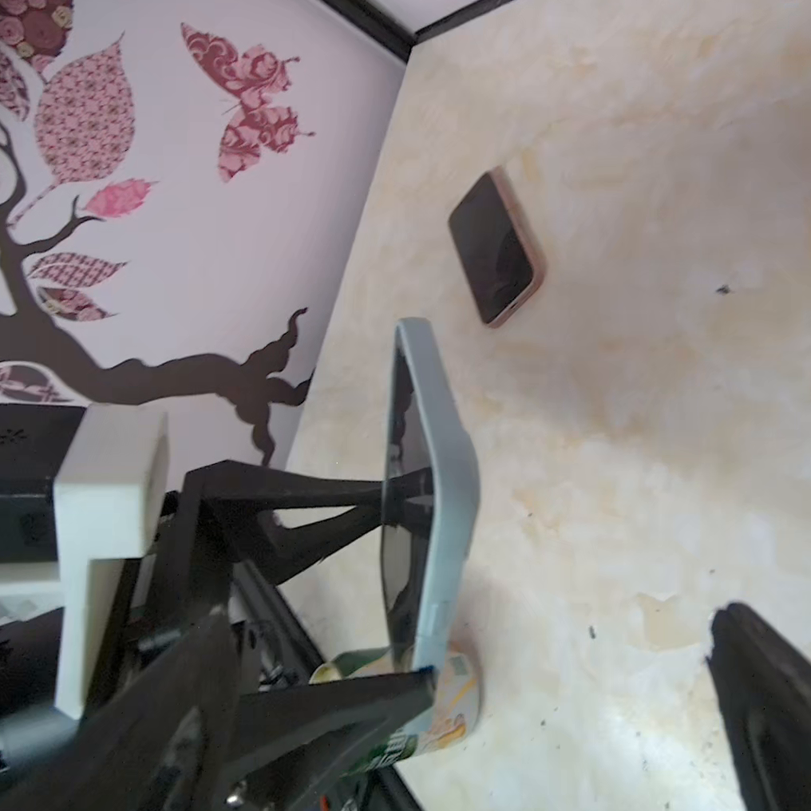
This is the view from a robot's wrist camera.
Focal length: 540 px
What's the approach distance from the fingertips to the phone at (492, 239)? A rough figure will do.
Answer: Still 17 inches.
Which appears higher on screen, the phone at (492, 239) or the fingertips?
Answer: In the photo, the phone at (492, 239) appears higher than the fingertips.
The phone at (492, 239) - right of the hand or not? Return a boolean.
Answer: True
